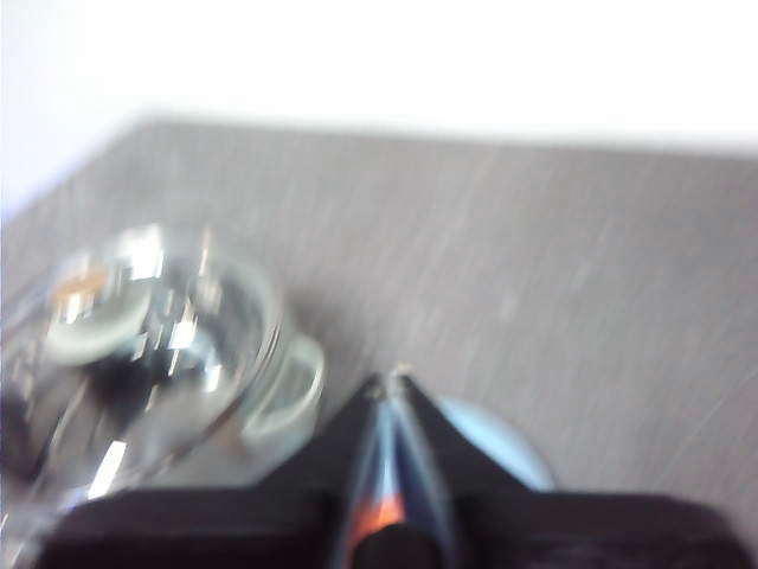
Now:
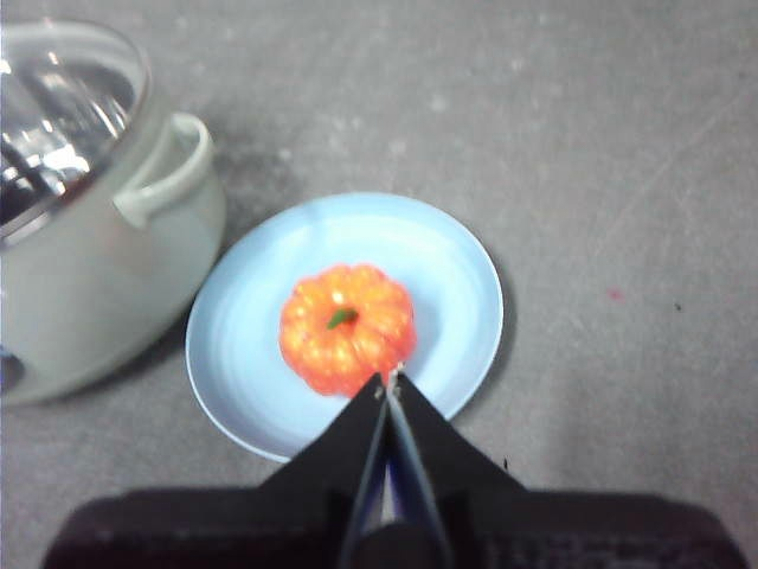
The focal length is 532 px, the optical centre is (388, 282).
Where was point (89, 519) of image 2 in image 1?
on the gripper
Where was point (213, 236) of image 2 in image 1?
[308, 434]
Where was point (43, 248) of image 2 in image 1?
[187, 468]
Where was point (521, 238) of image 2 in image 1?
[581, 462]
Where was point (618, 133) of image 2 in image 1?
[673, 362]
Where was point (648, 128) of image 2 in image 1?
[701, 360]
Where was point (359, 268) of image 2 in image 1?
hidden
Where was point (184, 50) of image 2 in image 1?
[288, 229]
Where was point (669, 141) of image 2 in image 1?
[721, 377]
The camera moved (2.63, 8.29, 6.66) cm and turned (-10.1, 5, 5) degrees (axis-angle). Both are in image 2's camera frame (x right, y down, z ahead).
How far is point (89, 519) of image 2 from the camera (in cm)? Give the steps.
Same point in image 1: it moves with the camera, so can't triangulate
Depth ≈ 5.3 cm
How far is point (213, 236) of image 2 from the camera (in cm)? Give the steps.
Same point in image 1: (308, 434)
Lens distortion: small
With the camera's turn undone = (308, 434) rotated by (10.1, -5, -5) degrees = (273, 346)
Shift in y = 346 − 236 = 110 px
Pixels from centre = 346 − 282 = 64 px
Depth = (focal length × move down − pixels from centre × move ahead) ÷ shift = (532 × 8.29 − 64 × 6.66) ÷ 110 = (4410.28 − 426.24) ÷ 110 = 3984.04 ÷ 110 = 36.2 cm
